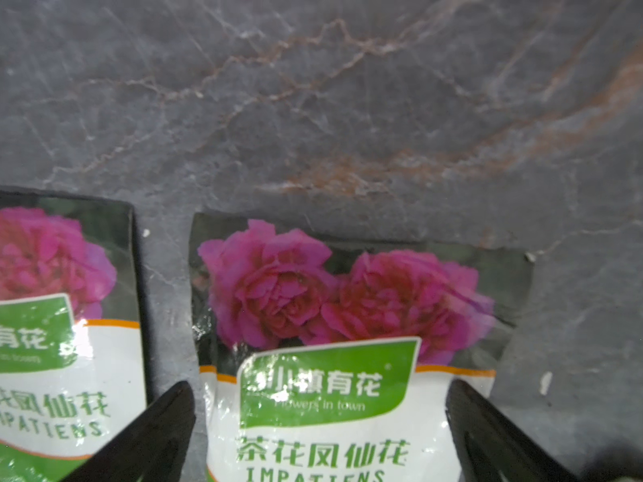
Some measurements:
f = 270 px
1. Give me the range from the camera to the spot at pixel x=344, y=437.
9.3 centimeters
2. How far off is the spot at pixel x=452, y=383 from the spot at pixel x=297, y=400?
5.1 centimeters
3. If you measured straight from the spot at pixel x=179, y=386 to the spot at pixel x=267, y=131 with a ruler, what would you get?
8.1 centimeters
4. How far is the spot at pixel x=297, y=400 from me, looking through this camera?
9.0 centimeters
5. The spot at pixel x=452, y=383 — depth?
8.8 centimeters
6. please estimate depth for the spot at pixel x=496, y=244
8.0 centimeters
